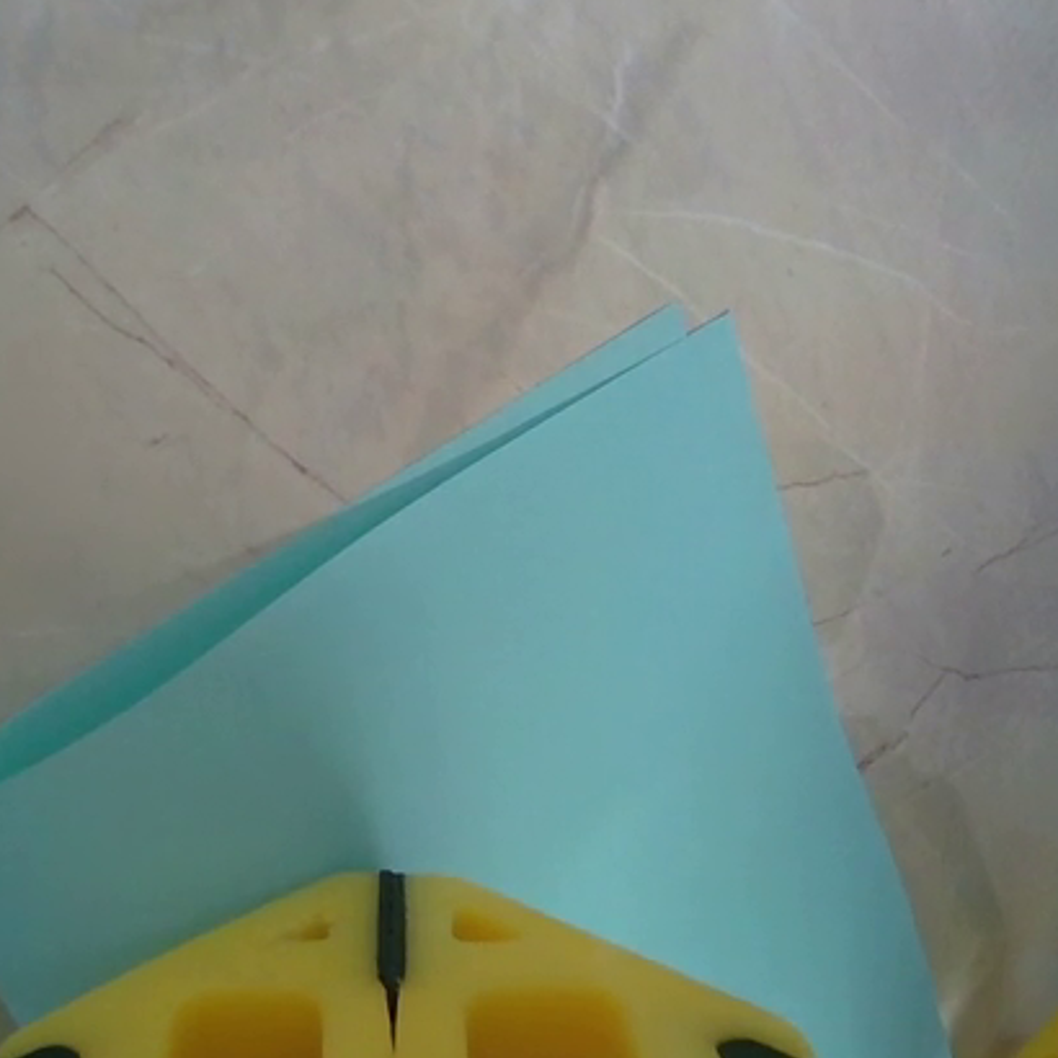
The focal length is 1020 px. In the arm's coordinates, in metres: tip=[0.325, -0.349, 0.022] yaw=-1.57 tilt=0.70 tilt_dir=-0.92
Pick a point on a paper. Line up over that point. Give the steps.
Paper: pixel (530, 677)
Where the gripper would land: (374, 921)
Gap right in the picture ≈ 0.018 m
Gap up in the picture ≈ 0.021 m
Picture right, in the arm's axes = (cos(yaw), sin(yaw)) = (cos(-1.57), sin(-1.57)) = (0.001, -1.000)
Picture up, in the arm's axes = (-sin(yaw), cos(yaw)) = (1.000, 0.001)
Move = gap right × picture right + gap up × picture up = 0.018 × (0.001, -1.000) + 0.021 × (1.000, 0.001) = (0.021, -0.018) m
Target = tip + move = (0.325, -0.349) + (0.021, -0.018) = (0.346, -0.367) m
Length of the move = √(0.021² + (-0.018)²) = 0.028 m
Lined up to begin with (within 0.02 m)? 0.028 ≥ 0.02, so no
